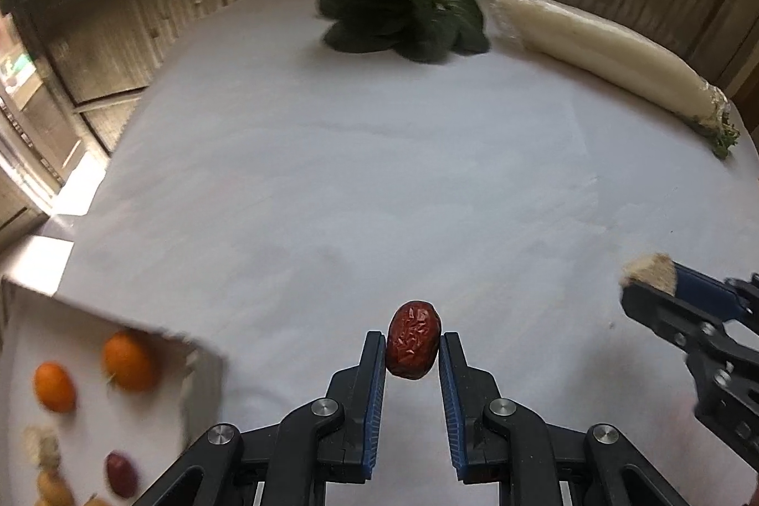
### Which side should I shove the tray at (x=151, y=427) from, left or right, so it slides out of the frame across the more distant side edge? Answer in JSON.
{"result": "left"}

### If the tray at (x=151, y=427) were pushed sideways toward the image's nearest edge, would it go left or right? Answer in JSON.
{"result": "left"}

